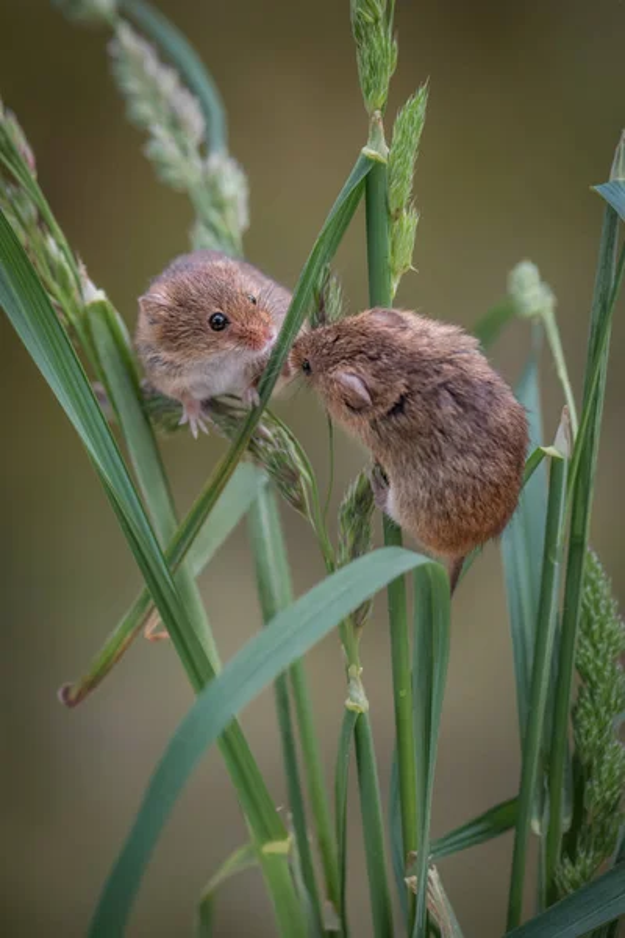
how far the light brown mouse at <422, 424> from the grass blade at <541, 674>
About 2.2 inches apart.
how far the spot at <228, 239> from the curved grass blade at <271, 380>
About 3.7 inches apart.
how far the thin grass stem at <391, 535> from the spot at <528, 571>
About 1.7 inches apart.
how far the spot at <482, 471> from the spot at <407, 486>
About 0.6 inches apart.
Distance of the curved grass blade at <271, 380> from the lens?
Approximately 10.2 inches.
